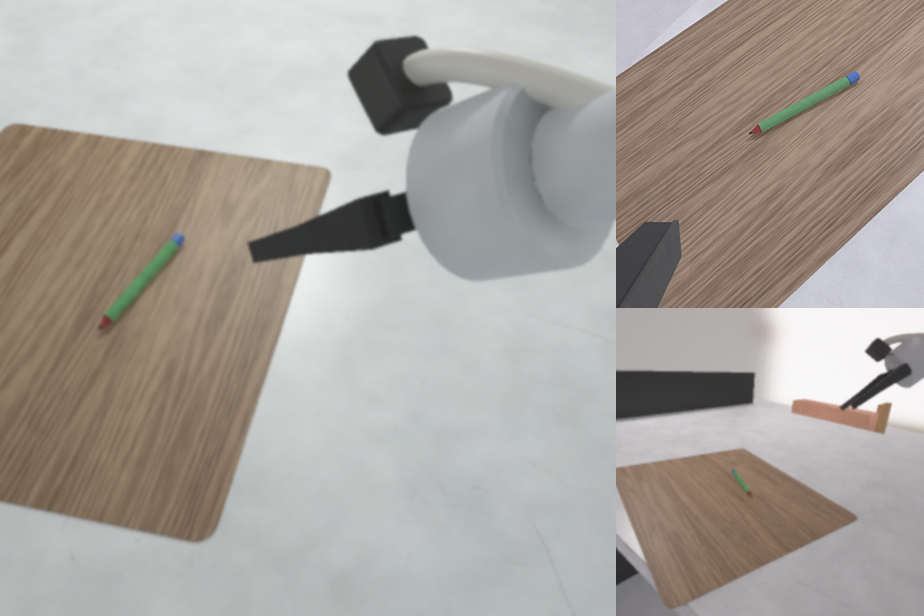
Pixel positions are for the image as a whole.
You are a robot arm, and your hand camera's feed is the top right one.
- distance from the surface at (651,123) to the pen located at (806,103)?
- Looks like 16.6 centimeters.
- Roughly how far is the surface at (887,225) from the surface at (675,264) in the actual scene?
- Roughly 20.7 centimeters in a straight line.
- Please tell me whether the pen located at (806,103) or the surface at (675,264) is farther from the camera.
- The pen located at (806,103), by depth.
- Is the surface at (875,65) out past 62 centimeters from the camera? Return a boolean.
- false
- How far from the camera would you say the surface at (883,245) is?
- 25.6 centimeters, roughly.
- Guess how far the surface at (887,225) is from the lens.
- 26.2 centimeters, roughly.
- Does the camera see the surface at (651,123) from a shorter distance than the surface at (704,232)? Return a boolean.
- false
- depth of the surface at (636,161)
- 35.2 centimeters from the camera.
